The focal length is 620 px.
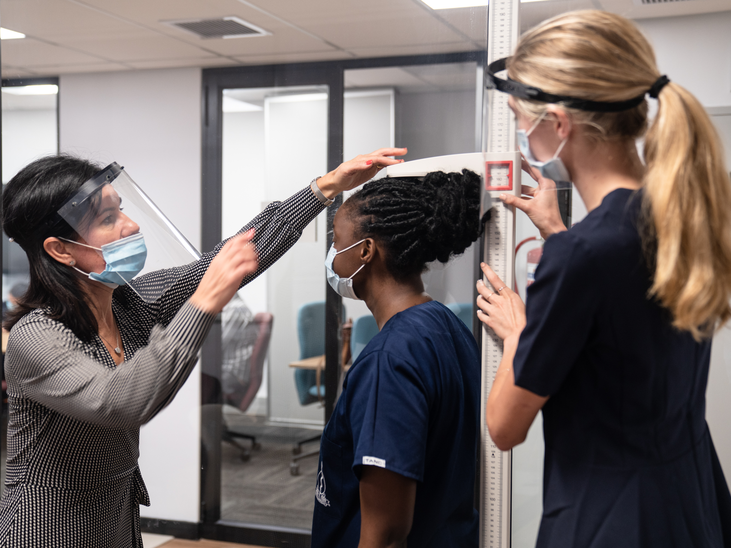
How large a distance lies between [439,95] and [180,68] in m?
1.26

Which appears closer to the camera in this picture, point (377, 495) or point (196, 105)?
point (377, 495)

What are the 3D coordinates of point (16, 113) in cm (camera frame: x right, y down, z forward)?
(-121, -56, 216)

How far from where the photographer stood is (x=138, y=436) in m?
1.36

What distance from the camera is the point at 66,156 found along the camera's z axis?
1.34 metres

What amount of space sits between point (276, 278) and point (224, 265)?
1.50 meters

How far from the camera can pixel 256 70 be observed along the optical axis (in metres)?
2.36

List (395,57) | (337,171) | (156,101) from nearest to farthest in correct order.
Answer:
(337,171) < (395,57) < (156,101)

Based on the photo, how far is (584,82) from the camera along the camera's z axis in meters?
0.86

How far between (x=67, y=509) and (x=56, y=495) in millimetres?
36

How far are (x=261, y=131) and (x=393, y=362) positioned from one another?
165cm

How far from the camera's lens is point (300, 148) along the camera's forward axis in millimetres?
2425

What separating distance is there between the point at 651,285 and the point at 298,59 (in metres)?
1.73

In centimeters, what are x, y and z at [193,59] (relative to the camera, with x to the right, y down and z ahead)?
(-69, -86, 249)

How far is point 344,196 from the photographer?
2020 millimetres

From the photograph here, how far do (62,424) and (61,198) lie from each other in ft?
1.49

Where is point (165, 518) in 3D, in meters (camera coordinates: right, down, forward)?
(-0.85, 1.04, 2.64)

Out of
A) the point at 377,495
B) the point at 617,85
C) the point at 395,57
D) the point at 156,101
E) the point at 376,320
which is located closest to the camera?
the point at 617,85

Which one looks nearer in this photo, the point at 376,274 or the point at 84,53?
the point at 376,274

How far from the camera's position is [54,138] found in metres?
2.34

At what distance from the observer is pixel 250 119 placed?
2.62 metres

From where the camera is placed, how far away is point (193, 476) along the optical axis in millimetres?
2739
